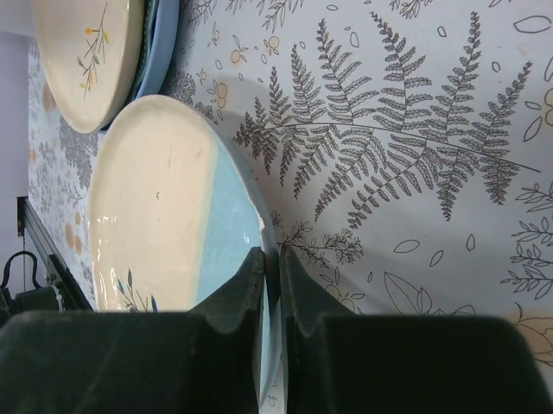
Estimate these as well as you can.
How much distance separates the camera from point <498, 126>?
Approximately 12.3 cm
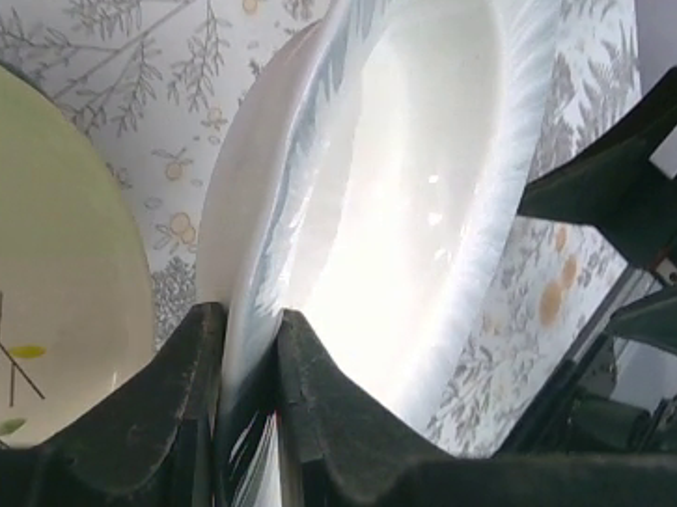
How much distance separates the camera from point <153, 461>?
Approximately 7.2 cm
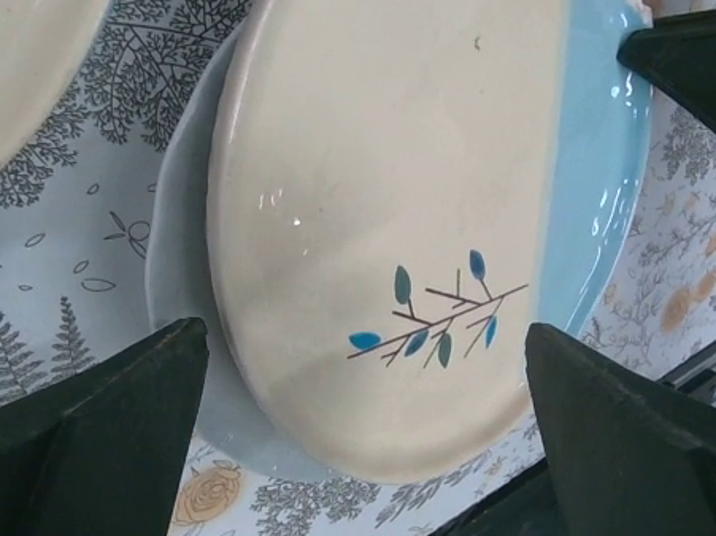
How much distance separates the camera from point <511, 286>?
Approximately 23.9 cm
